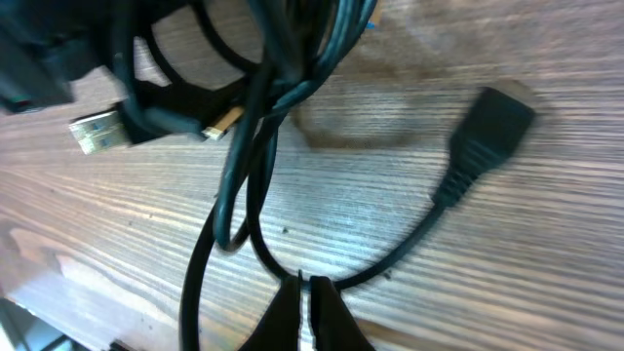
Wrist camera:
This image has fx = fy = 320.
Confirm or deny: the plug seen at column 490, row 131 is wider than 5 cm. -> Nope
